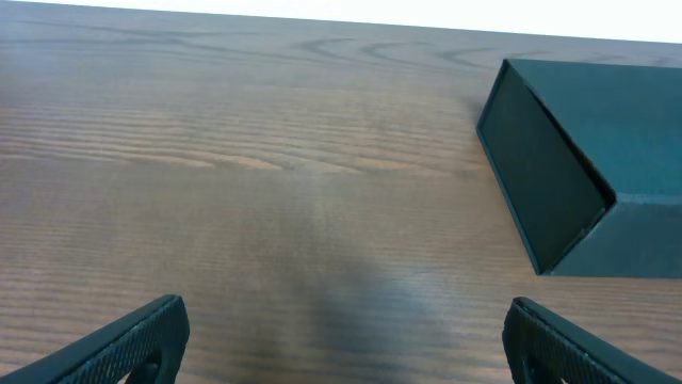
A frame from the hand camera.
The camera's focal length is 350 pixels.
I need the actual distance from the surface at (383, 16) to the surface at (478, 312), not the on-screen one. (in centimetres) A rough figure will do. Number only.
49
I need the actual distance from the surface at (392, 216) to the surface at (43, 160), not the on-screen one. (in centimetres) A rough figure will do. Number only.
32
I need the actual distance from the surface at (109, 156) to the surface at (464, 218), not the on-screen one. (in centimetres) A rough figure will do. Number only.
32
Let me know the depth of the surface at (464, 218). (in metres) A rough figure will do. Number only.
0.29
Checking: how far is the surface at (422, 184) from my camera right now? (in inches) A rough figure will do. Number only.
12
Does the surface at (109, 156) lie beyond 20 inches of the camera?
Nope
